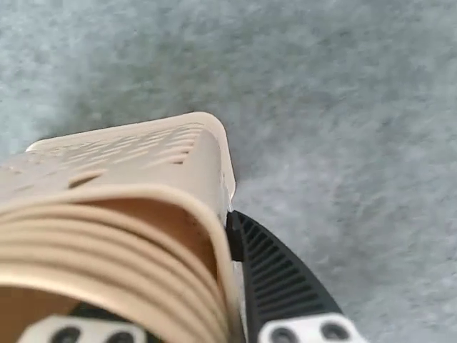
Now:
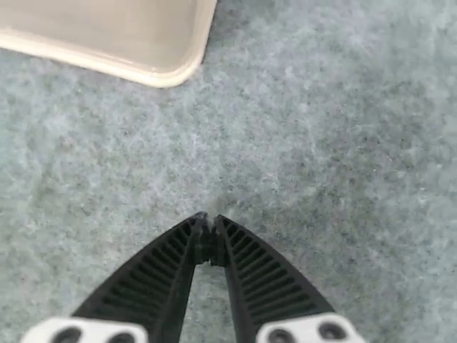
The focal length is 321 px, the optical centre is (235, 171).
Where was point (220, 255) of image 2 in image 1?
on the gripper
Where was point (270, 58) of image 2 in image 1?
hidden
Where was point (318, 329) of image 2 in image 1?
on the gripper
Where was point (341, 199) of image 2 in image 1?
hidden
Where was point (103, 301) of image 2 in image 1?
on the gripper
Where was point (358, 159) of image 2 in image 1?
hidden
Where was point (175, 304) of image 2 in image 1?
on the gripper
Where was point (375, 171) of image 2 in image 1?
hidden
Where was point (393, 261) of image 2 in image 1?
hidden
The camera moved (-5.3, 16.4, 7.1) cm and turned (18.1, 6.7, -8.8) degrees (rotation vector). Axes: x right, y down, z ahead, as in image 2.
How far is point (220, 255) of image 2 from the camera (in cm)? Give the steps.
In image 1: it moves with the camera, so can't triangulate
Depth by eye ≈ 11.5 cm
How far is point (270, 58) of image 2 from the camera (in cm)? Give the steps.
In image 1: hidden, so can't triangulate
Depth by eye ≈ 14.2 cm
